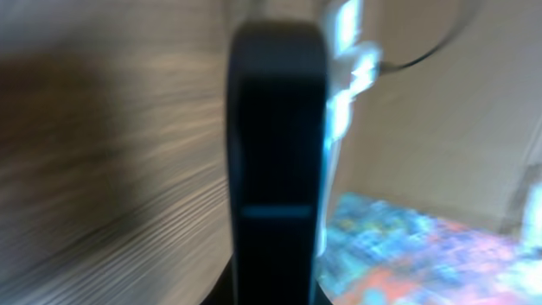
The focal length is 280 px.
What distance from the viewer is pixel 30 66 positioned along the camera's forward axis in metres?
0.088

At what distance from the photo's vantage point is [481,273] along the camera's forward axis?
0.835 metres

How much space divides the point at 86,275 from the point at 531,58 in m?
0.895

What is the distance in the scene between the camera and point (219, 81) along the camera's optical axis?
0.176 metres

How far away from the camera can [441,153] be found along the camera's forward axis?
78.7 centimetres

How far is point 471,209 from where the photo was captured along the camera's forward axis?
2.612ft

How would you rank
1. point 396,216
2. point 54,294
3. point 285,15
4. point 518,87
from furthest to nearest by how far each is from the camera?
point 396,216, point 518,87, point 285,15, point 54,294

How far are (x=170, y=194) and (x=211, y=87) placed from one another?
0.068 metres

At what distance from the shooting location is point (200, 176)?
0.180 m

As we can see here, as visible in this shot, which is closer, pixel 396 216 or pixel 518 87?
pixel 518 87

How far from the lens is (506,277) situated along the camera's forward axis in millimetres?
808

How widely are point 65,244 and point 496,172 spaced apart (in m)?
0.932

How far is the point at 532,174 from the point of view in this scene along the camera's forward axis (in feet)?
2.317

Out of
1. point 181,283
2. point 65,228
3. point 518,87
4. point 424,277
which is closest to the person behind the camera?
point 424,277

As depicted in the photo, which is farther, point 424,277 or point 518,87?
point 518,87

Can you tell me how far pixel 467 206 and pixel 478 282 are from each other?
2.976 feet

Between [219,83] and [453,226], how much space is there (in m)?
0.915

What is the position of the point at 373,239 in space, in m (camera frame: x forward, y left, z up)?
(0.960, -0.351, -0.300)

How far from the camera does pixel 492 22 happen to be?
25.53 inches

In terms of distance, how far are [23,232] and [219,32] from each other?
0.434 feet

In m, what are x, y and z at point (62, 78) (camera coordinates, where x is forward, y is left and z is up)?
(0.096, 0.072, 0.026)

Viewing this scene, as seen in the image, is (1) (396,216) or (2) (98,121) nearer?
(2) (98,121)

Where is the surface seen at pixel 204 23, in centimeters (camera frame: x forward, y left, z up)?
(15.2, 3.6, 7.0)
